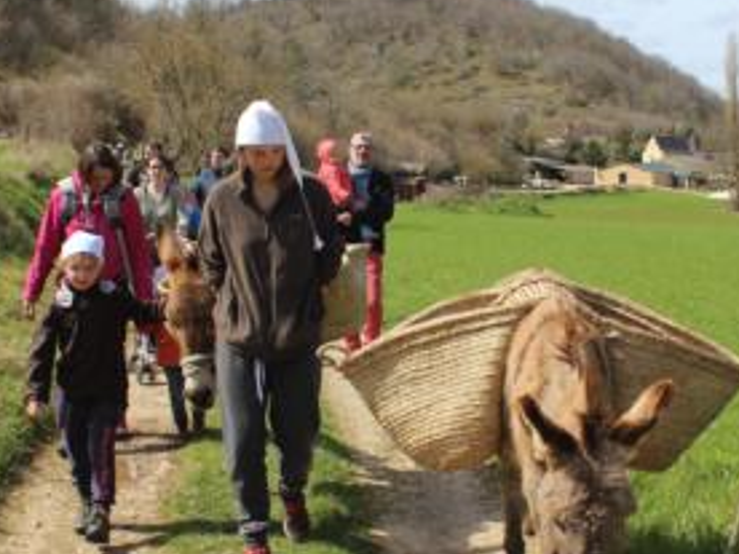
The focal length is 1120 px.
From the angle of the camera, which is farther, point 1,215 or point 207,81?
point 207,81

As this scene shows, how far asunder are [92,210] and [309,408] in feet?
7.48

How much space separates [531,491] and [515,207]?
6814 centimetres

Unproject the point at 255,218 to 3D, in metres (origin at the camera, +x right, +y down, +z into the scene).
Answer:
(-0.67, -0.35, 6.60)

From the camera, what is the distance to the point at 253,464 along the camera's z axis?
668 cm

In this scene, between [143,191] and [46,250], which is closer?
[46,250]

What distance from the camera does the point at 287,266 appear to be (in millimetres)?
6579

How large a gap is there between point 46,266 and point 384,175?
4.24m

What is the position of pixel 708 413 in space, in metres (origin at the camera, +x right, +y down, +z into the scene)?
(1.84, 0.74, 6.09)

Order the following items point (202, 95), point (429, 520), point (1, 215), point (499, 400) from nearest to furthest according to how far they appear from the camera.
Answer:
point (499, 400) < point (429, 520) < point (1, 215) < point (202, 95)

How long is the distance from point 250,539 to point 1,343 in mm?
6273

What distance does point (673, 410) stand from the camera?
5.93 metres

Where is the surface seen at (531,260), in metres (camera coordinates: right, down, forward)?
(4.91, -0.49, 33.99)

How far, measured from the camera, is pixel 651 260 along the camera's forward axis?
36.2 metres

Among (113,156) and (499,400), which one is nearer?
(499,400)

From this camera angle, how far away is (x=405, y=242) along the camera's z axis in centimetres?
3789

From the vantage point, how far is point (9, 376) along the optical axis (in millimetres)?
10767

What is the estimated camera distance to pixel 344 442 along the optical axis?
965cm

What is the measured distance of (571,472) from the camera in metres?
4.76

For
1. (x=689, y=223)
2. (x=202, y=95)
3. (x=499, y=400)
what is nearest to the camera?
(x=499, y=400)

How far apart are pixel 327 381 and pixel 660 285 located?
18030mm

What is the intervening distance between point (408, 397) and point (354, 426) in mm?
4212

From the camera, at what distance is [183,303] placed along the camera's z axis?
8.57 metres
